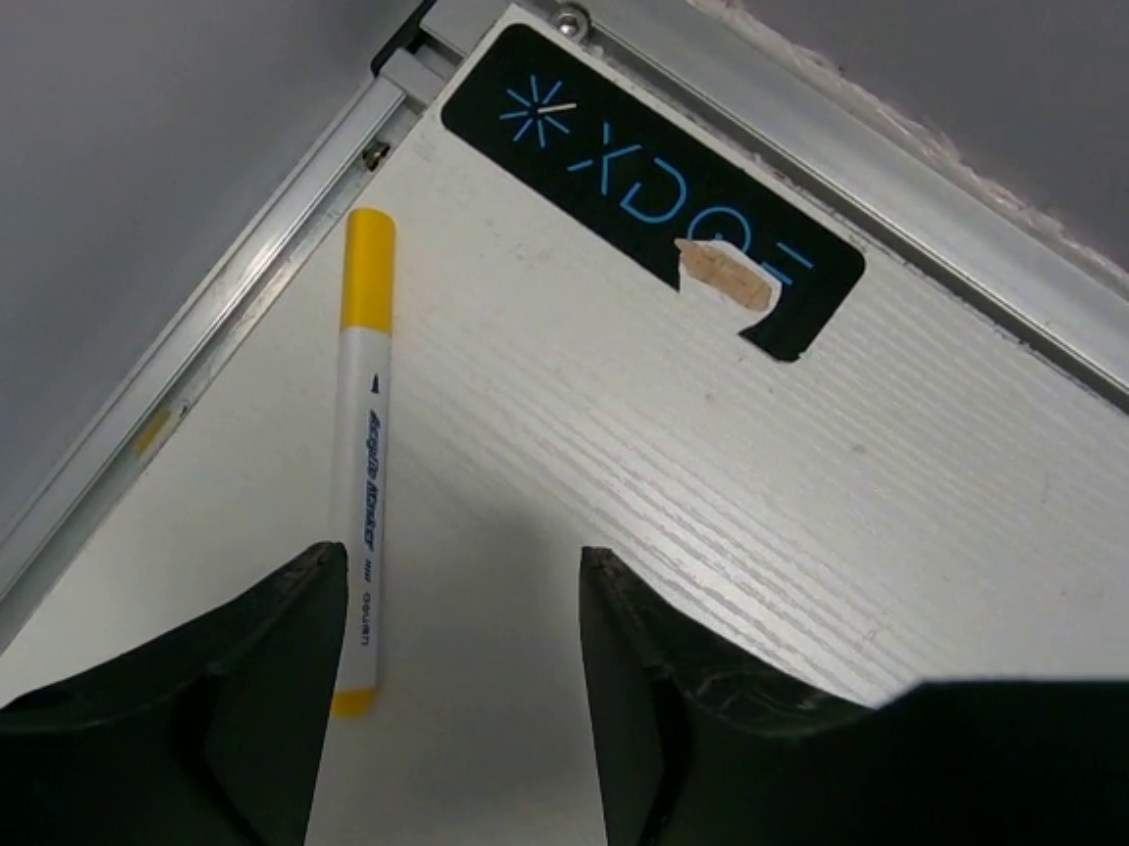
[request] What is the Euclidean distance between the yellow cap located at 369,230 and the black logo sticker located at 534,108? Round it. Tell me briefly.
[reply] ~5 cm
[request] What is the longest measurement of the yellow cap located at 369,230? Round it. Tell me briefly.
[reply] Around 3 cm, longest side.
[request] Tell me the distance between the camera and the yellow cap located at 369,230. Round it. Tell me briefly.
[reply] Around 19 cm.
